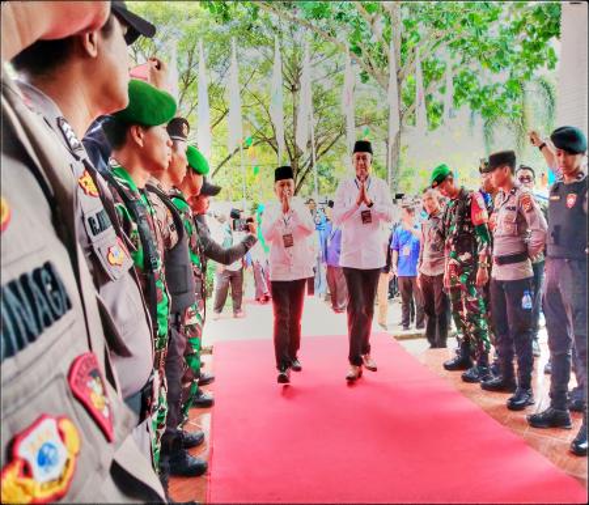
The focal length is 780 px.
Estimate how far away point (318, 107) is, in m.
4.531
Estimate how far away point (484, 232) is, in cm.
682.9
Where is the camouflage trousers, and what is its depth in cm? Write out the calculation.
Pixel: (191, 359)
Edge pixels: (182, 424), (198, 300)
Span in pixels = √((198 - 182)² + (424 - 300)²) = 125 px
True span ≈ 76.6 cm
Depth = focal length · true span / span in pixels = 780 · 76.6 / 125 = 478.0 cm
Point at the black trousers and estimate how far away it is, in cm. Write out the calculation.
Pixel: (174, 387)
Edge pixels: (170, 454), (177, 314)
Span in pixels = √((177 - 170)² + (454 - 314)²) = 140 px
True span ≈ 81.5 cm
Depth = focal length · true span / span in pixels = 780 · 81.5 / 140 = 454.1 cm
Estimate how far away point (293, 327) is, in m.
4.759
